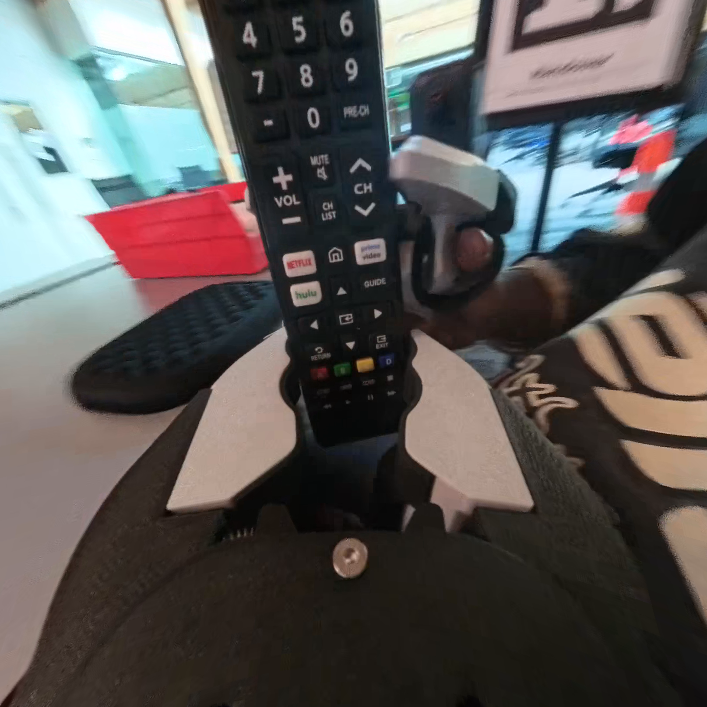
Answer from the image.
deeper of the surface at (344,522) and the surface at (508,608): surface at (344,522)
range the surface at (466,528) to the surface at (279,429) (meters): 0.049
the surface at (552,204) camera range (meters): 2.901
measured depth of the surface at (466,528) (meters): 0.064
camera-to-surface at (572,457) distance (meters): 0.129
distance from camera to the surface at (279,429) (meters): 0.078
